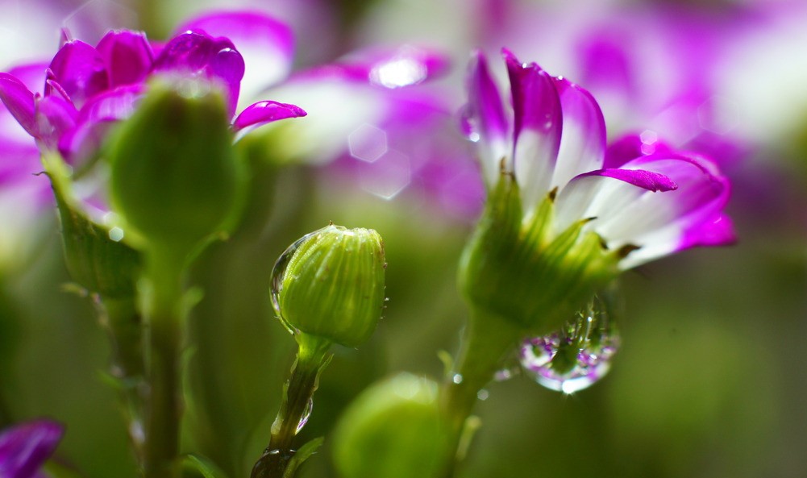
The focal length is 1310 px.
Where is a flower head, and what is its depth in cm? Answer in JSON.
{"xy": [572, 196], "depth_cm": 6.6}
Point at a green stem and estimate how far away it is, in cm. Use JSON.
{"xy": [126, 360], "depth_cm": 6.6}
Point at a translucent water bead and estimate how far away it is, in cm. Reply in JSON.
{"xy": [574, 351], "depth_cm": 6.7}
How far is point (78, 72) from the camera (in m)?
0.062
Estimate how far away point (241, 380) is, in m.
0.089
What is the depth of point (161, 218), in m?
0.060
